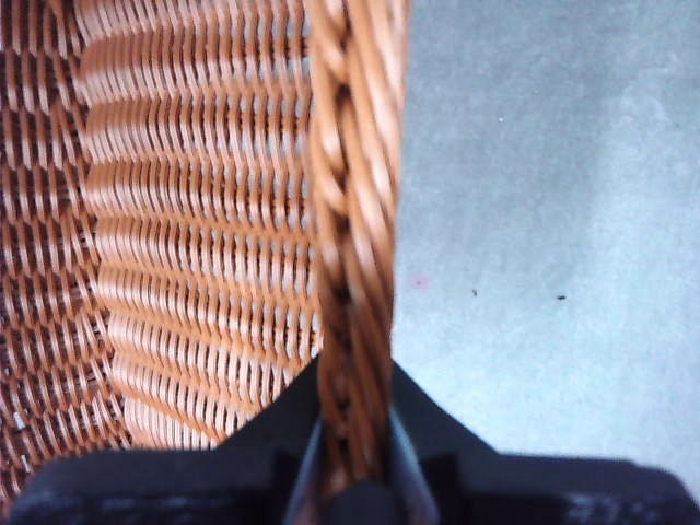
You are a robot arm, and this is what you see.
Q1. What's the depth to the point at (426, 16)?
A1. I'd say 327 millimeters.

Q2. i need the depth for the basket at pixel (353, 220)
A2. It's about 88 millimeters away.

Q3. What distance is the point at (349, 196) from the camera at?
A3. 88 millimeters, roughly.

